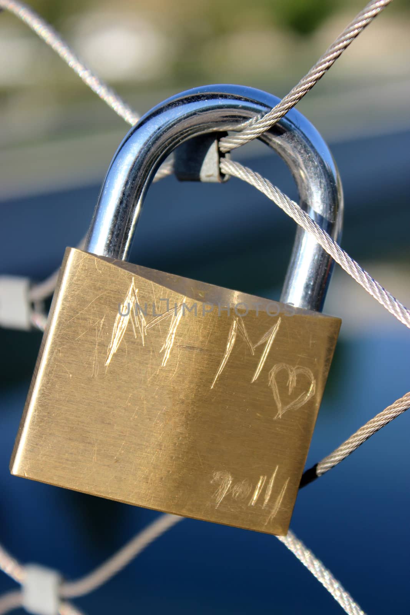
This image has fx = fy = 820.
How far is the metal shackle seen at (x=219, y=120) from me, looking through this camera? Reply in plain English.

Looking through the camera, the metal shackle seen at (x=219, y=120) is about 12.2cm away.

How wide is the metal shackle seen at (x=219, y=120), for grasping purposes? Reply in plain English.

Measured across, the metal shackle seen at (x=219, y=120) comes to 3.5cm.

How much jaw opening does the padlock seen at (x=185, y=347) require? Reply in plain English.

Edge to edge, the padlock seen at (x=185, y=347) spans 4.1cm.

What would the padlock seen at (x=185, y=347) measure tip to tip? Reply in plain English.

The length of the padlock seen at (x=185, y=347) is about 6.2cm.

